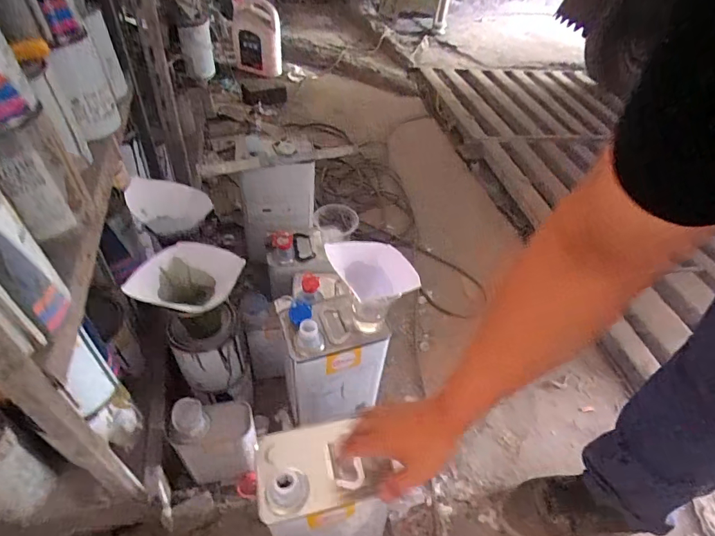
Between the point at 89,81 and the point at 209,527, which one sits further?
the point at 209,527

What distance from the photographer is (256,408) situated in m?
0.83

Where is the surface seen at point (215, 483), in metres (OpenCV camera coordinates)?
(-0.245, 0.375, 0.744)

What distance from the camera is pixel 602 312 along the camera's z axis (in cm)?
33.9

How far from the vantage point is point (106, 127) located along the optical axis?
0.64m

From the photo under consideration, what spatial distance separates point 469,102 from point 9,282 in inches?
85.65

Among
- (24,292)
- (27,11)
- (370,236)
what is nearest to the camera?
(24,292)

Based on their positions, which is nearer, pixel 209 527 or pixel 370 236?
pixel 209 527

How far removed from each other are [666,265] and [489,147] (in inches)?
58.91

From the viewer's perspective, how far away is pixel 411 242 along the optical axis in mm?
1235

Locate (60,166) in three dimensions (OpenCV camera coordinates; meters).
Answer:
(-0.309, -0.106, 0.452)

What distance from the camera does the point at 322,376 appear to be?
688 mm

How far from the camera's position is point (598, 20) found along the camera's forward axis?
1917 millimetres

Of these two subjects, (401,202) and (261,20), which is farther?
(261,20)

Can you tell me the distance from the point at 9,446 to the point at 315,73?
1.95m

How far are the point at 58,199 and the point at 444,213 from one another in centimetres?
144.6

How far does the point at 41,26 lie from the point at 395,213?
109.5 cm

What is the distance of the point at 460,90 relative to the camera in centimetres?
221.8

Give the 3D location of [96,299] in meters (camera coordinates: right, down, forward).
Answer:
(-0.415, 0.051, 0.688)

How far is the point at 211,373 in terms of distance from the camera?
2.235ft

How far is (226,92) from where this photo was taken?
6.037 ft

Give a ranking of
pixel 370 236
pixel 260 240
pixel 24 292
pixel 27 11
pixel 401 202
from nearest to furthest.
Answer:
1. pixel 24 292
2. pixel 27 11
3. pixel 260 240
4. pixel 370 236
5. pixel 401 202

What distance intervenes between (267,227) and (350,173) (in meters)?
0.53
